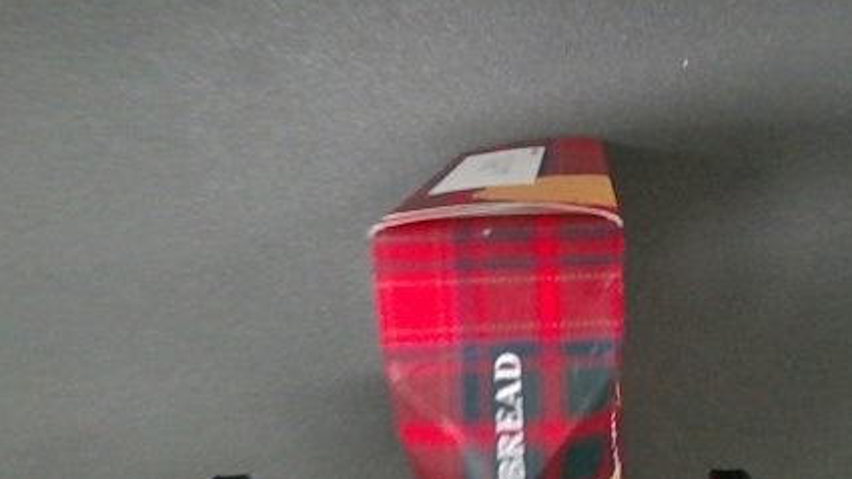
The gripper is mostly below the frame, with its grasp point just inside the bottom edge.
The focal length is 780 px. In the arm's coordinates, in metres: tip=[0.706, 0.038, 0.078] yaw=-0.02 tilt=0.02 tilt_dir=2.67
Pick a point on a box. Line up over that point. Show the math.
Box: pixel (506, 321)
Where the gripper would land: (475, 477)
Error right in the picture ≈ 0.008 m
Error up in the picture ≈ 0.042 m
Picture right, in the arm's axes = (cos(yaw), sin(yaw)) = (cos(-0.02), sin(-0.02)) = (1.000, -0.020)
Picture up, in the arm's axes = (-sin(yaw), cos(yaw)) = (0.020, 1.000)
Move = error right * picture right + error up * picture up = 0.008 * (1.000, -0.020) + 0.042 * (0.020, 1.000) = (0.009, 0.042) m
New position = tip + move = (0.706, 0.038) + (0.009, 0.042) = (0.715, 0.080) m
Distance to move = sqrt(0.009^2 + 0.042^2) = 0.043 m
Lined up to begin with (within 0.02 m)? 0.043 >= 0.02, so no
